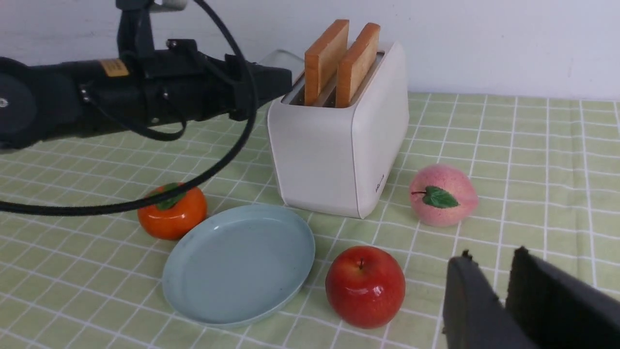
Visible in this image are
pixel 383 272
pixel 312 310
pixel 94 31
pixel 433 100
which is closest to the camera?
pixel 383 272

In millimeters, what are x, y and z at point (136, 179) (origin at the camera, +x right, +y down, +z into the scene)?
(-307, -5, 740)

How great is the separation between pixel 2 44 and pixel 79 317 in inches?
41.96

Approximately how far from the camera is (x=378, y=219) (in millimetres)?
577

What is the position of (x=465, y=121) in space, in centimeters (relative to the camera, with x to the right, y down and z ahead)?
(23.8, -9.9, 71.9)

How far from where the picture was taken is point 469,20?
2.346ft

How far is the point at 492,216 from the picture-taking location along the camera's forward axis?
55.0 centimetres

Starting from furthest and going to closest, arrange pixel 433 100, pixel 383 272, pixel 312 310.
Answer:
pixel 433 100 > pixel 312 310 > pixel 383 272

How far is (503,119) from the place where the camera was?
2.316 feet

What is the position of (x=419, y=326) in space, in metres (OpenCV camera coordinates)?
(0.102, 0.147, 0.451)

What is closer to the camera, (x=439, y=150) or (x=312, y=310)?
(x=312, y=310)

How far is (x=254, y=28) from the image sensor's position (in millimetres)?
880

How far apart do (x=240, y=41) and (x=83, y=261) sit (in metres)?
0.527

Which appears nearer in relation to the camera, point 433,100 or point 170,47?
point 170,47

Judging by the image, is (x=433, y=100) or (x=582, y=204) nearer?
(x=582, y=204)

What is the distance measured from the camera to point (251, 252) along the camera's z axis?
1.850 feet

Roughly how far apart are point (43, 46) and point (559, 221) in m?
1.263

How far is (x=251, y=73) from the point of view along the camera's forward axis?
1.260ft

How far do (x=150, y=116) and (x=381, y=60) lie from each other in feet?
0.992

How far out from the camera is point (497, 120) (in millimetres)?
704

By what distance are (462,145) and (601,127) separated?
200 mm

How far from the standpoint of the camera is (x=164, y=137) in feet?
1.227

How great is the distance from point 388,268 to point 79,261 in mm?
437
